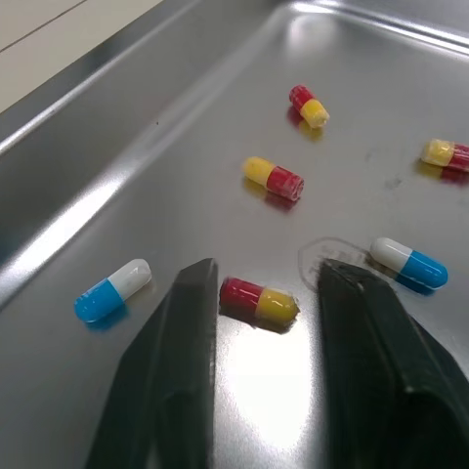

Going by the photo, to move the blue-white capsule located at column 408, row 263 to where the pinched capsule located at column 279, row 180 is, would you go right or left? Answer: left
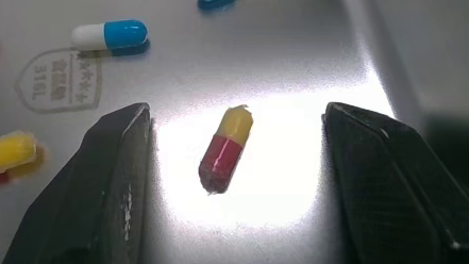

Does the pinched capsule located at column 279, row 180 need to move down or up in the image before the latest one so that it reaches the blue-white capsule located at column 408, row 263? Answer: down
